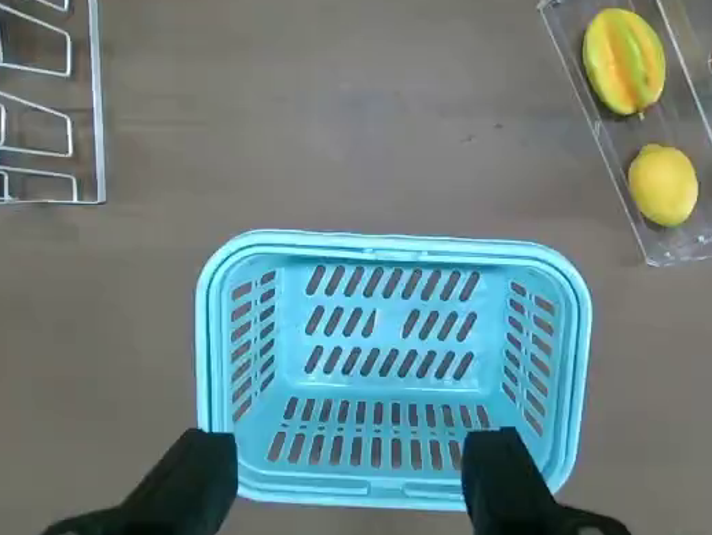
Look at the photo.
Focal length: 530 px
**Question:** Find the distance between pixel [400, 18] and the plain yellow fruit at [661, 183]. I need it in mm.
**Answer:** 319 mm

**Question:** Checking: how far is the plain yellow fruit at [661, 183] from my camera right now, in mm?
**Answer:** 516 mm

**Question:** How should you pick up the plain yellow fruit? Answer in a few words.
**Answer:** Grip gently around its middle.

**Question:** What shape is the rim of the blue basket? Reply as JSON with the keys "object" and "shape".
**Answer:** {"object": "blue basket", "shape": "rectangle with rounded corners"}

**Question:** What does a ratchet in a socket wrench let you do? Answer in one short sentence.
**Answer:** It lets you keep turning a fastener one way without taking the wrench off between strokes.

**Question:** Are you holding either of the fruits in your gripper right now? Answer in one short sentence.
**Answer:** No, both fruits are in the clear container, away from my gripper.

